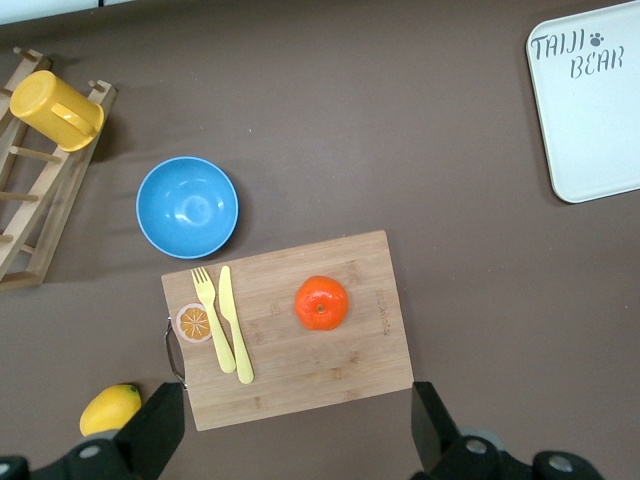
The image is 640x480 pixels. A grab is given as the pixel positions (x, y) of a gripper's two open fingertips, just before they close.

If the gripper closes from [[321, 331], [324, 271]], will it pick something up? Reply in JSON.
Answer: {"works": true}

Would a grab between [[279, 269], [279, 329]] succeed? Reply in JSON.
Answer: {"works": false, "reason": "misses"}

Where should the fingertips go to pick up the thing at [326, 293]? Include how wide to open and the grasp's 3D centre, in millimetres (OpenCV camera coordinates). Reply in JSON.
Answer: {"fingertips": [[288, 304], [353, 299]], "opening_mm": 90, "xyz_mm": [-3, 79, 529]}

